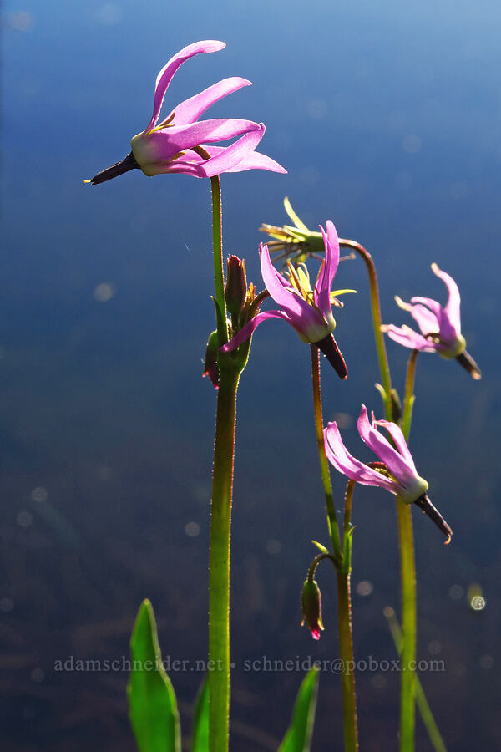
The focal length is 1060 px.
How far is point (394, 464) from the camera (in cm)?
14.7
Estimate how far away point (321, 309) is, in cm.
14.1
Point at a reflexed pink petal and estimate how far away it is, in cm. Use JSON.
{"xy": [199, 134], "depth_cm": 13.3}
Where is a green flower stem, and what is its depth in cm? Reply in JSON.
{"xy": [339, 568], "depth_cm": 14.9}
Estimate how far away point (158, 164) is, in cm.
13.6
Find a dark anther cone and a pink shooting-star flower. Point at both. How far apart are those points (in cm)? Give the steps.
Dark anther cone: pixel (115, 170), depth ≈ 13.9 cm
Pink shooting-star flower: pixel (193, 132), depth ≈ 13.3 cm
Offset in the image plane ≈ 1.1 cm
Depth offset = 13.9 − 13.3 = 0.6 cm
Distance = √(offset in the image plane² + depth offset²) = √(1.1² + 0.6²) = 1.3 cm
